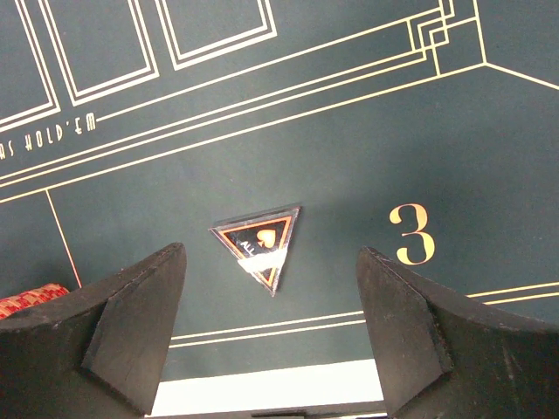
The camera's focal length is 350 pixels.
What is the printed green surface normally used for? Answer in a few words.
Playing poker or card games
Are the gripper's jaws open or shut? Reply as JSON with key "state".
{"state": "open"}
Please verify whether the lens is less than 500 mm from the small black triangular marker seen at 259,244.
Yep.
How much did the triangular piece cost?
The photo can't show what the triangular piece cost.
